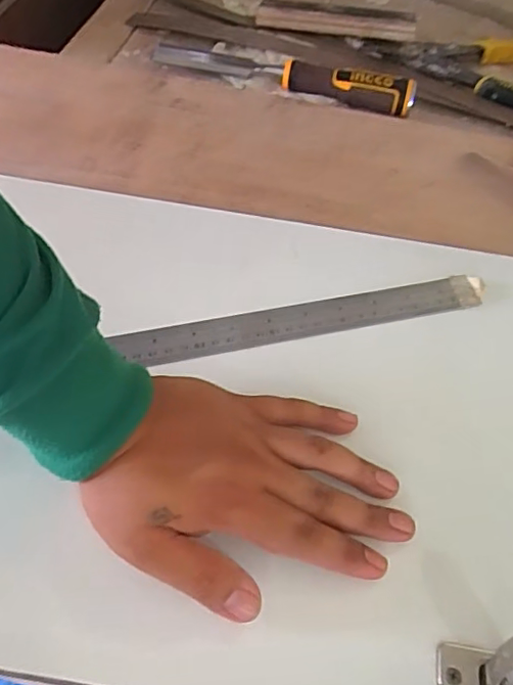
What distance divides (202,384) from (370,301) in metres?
0.14

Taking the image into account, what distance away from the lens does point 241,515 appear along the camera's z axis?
285 millimetres

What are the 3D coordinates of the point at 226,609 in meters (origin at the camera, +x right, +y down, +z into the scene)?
(-0.014, 0.126, 0.278)

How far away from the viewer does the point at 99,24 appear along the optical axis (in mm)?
674

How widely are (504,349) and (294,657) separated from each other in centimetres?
24.5

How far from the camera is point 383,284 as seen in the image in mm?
418

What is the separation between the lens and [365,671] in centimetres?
27.9

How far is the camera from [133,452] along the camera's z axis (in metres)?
0.29

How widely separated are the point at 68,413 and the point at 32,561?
0.269 ft

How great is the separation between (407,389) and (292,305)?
0.10 m

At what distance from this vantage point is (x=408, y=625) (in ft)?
0.95

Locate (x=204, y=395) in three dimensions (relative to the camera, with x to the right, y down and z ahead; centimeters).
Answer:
(-2.9, 2.9, 33.0)

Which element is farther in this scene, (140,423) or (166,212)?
(166,212)

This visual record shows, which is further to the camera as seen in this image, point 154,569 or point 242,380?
point 242,380

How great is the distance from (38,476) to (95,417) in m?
0.06

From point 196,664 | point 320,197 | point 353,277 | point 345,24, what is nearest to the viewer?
point 196,664

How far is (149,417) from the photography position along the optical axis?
305 mm

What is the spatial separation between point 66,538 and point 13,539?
28 millimetres

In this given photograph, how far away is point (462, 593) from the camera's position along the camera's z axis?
0.987 ft

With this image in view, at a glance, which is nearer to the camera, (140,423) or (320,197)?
(140,423)

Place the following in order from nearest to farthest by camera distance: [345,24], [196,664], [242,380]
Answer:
[196,664]
[242,380]
[345,24]

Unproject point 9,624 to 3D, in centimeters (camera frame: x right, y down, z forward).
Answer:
(-11.6, 13.2, 28.3)

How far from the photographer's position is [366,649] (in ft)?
0.93
